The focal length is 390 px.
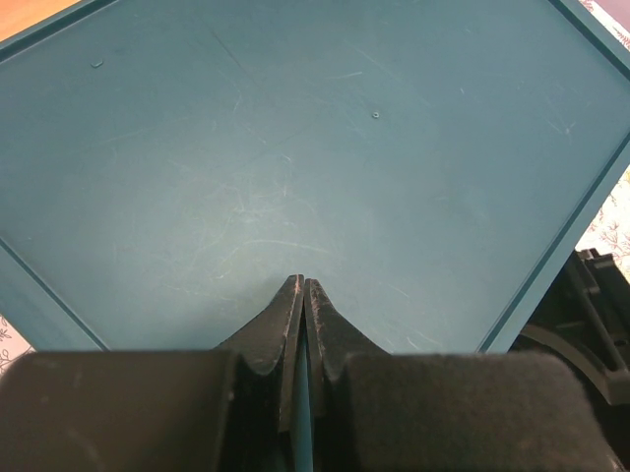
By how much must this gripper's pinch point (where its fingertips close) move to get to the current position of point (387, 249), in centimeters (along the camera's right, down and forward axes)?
(3.5, -1.4, 1.4)

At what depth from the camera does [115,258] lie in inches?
5.46

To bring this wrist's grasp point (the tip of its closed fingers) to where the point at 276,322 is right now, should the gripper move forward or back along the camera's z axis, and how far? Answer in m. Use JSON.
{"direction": "back", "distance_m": 0.053}

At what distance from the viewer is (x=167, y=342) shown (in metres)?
0.14

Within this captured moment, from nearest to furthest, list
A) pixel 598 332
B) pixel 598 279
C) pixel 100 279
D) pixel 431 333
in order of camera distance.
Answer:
pixel 100 279, pixel 431 333, pixel 598 332, pixel 598 279

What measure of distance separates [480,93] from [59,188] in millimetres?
197

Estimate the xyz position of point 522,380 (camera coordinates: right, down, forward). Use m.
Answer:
(0.018, 0.012, 0.032)

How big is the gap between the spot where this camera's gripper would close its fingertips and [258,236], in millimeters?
26

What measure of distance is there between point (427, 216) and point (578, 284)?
4.23 inches

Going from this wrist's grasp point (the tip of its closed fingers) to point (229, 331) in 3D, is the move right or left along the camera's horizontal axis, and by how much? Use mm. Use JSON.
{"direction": "left", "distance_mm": 27}

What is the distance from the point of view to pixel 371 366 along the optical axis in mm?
32

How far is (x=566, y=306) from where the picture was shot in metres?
0.21

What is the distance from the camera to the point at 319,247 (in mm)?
157

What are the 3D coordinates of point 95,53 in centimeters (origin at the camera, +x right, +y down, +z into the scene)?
(-8.5, -7.5, 15.3)

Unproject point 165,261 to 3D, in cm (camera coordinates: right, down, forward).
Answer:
(-5.2, 0.8, 14.2)

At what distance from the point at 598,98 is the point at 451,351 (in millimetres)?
173

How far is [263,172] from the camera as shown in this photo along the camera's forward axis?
0.16 m

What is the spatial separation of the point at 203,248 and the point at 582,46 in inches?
9.43

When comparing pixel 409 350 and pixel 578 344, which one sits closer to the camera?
pixel 409 350

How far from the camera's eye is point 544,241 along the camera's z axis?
18.5 cm

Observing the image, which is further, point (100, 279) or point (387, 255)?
point (387, 255)

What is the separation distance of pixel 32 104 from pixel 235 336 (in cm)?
12.7

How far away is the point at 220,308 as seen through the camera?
5.64 inches

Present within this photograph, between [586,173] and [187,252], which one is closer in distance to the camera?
[187,252]

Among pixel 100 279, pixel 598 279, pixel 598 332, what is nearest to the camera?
pixel 100 279

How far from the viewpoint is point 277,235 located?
15.4 cm

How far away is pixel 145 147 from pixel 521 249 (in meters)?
0.17
